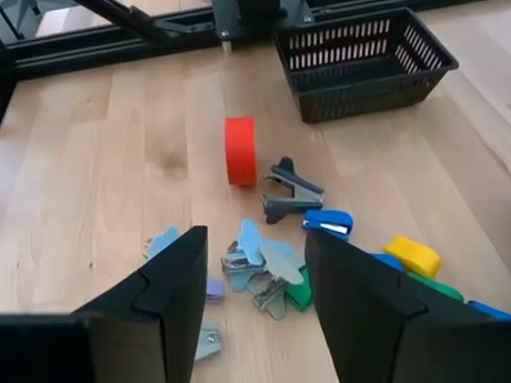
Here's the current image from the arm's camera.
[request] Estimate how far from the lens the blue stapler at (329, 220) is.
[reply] about 291 millimeters
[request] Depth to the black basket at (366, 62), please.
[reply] about 426 millimeters
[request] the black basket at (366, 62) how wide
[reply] about 159 millimeters
